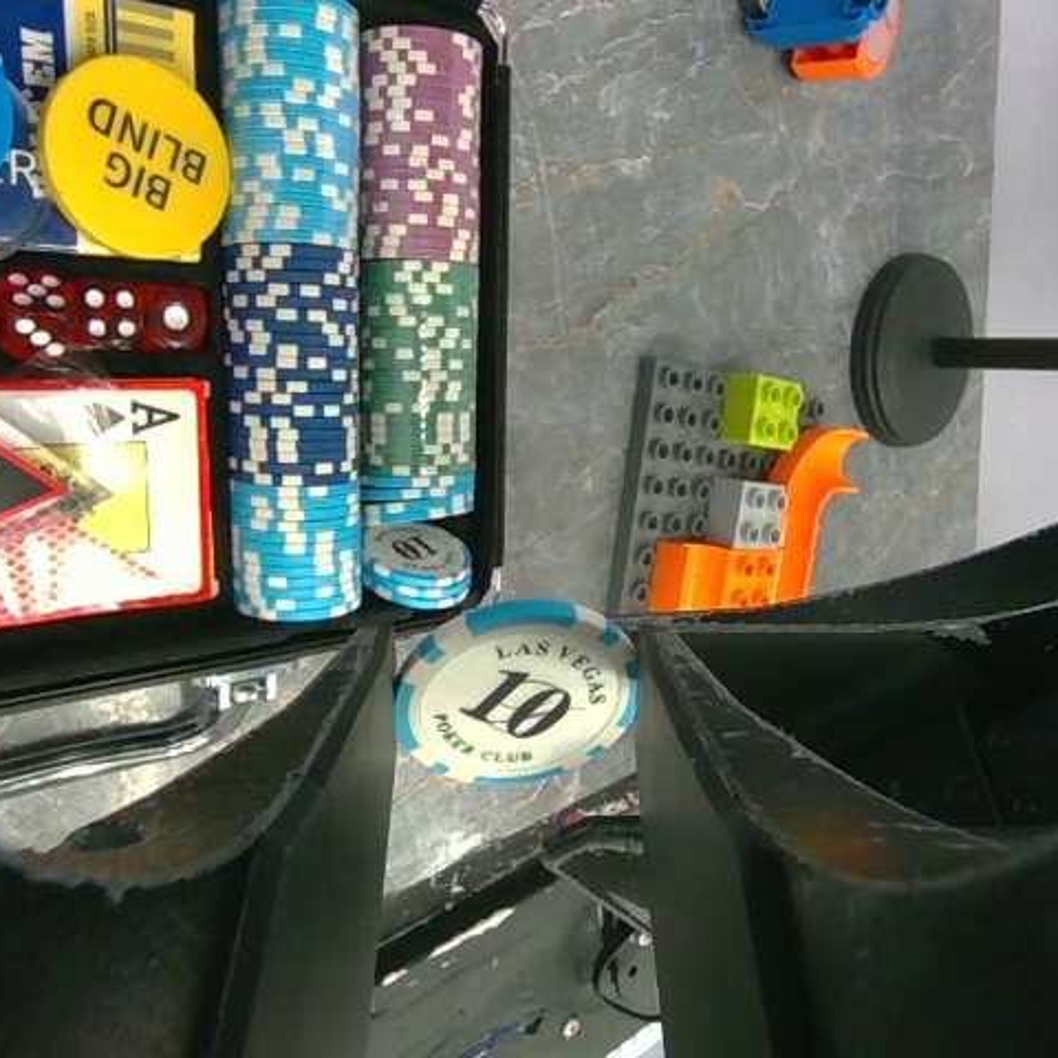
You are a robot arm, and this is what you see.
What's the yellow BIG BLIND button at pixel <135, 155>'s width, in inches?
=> Approximately 1.9 in.
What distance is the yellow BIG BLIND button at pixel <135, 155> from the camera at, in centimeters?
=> Close to 24.3 cm.
